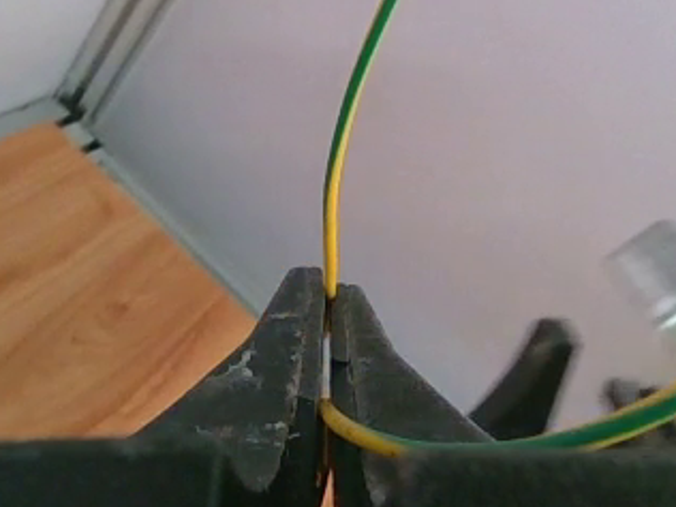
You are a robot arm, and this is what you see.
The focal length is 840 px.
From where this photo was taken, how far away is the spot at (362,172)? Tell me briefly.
The depth of the spot at (362,172) is 63.8 cm.

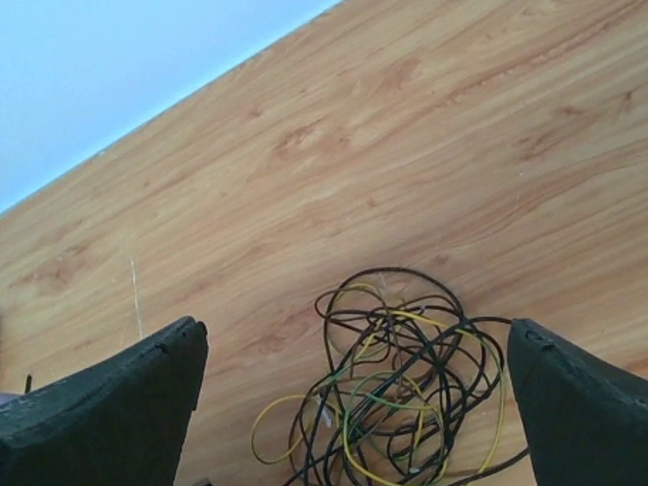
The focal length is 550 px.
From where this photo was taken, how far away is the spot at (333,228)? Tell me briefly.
The depth of the spot at (333,228) is 45.7 cm.

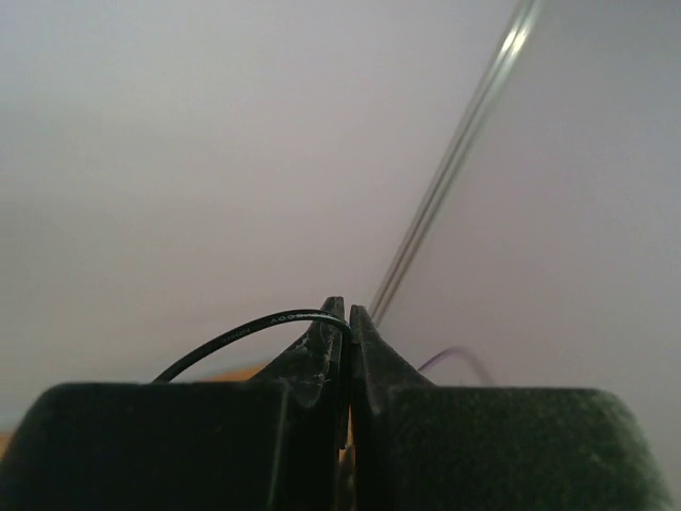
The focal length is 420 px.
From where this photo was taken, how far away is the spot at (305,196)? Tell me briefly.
The depth of the spot at (305,196) is 73.6 cm.

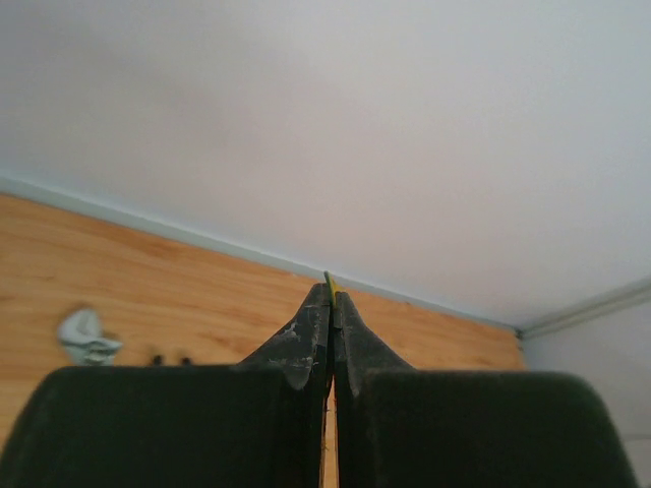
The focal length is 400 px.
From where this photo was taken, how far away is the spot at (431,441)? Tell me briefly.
The depth of the spot at (431,441) is 3.0 cm.

